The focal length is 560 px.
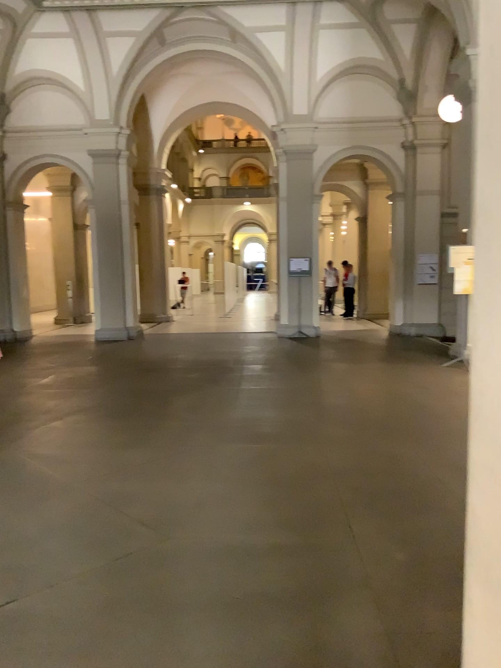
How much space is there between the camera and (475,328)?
39.6 inches

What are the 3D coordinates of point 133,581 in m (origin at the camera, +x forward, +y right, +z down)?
(2.60, -0.54, 1.19)

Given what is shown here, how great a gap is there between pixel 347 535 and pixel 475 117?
8.35 ft

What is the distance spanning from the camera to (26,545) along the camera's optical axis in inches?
117

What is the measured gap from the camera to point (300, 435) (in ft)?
15.9

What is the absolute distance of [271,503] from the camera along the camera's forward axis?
11.4 ft

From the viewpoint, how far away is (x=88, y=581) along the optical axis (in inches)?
103

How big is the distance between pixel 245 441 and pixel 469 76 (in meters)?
4.02

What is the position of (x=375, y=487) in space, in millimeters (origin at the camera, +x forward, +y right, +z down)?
(3699, 840, 1073)

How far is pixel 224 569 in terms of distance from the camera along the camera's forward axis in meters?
2.70

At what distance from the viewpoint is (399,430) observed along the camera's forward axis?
4941mm

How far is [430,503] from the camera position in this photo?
3.44 metres

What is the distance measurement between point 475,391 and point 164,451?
3.78m

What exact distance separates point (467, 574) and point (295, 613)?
1540 mm

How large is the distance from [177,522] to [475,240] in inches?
107

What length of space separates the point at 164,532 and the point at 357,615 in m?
1.20

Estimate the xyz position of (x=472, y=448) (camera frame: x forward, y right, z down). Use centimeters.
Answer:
(102, 41, 22)

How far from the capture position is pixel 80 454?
4461mm
